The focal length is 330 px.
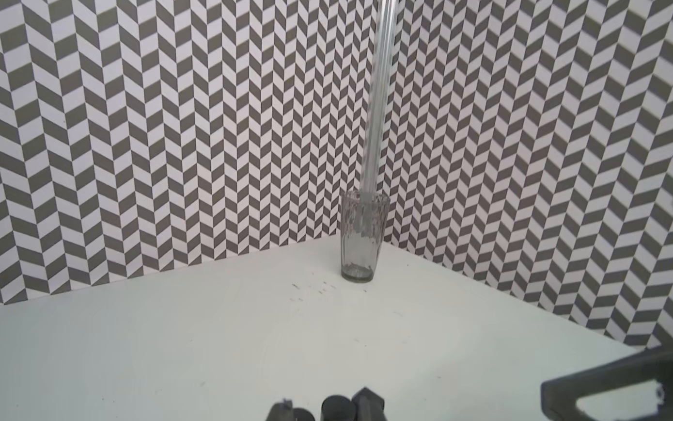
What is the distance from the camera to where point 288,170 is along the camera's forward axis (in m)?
0.690

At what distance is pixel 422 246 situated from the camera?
0.765 meters

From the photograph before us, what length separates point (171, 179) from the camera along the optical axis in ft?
1.754

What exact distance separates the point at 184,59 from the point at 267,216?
305 mm

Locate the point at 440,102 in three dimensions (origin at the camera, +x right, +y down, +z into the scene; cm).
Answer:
(21.3, -20.7, 69.8)

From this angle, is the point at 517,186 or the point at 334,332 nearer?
the point at 334,332

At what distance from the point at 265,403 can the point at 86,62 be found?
47.6 cm

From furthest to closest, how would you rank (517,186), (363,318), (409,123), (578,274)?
(409,123), (517,186), (578,274), (363,318)

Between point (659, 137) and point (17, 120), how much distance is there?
0.858 m

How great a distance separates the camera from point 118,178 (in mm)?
485

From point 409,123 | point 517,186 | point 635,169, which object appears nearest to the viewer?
point 635,169

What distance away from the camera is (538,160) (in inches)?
23.27

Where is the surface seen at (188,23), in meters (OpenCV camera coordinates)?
(-0.232, -0.273, 0.508)

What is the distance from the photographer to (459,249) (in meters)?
0.705

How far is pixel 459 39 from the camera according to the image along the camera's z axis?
2.163ft

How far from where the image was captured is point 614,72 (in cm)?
50.8

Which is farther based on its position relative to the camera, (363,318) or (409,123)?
(409,123)

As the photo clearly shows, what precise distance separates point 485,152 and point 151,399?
0.644 m

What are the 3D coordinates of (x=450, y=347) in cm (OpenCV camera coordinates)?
(14.4, 16.4, 42.1)

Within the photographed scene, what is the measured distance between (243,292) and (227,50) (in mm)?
383

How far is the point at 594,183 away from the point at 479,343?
0.313 metres

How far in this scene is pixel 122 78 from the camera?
0.465 m

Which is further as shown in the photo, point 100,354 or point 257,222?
point 257,222
